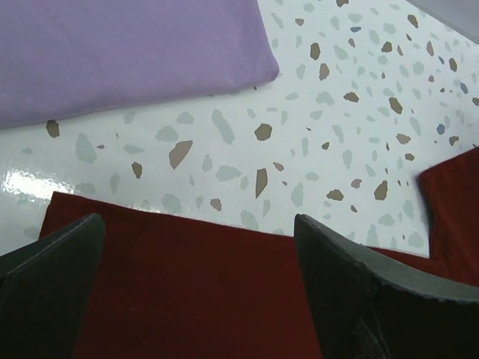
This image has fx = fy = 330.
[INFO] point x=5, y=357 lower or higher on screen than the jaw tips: lower
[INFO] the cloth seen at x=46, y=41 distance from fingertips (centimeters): 17
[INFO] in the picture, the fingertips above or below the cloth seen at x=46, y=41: below
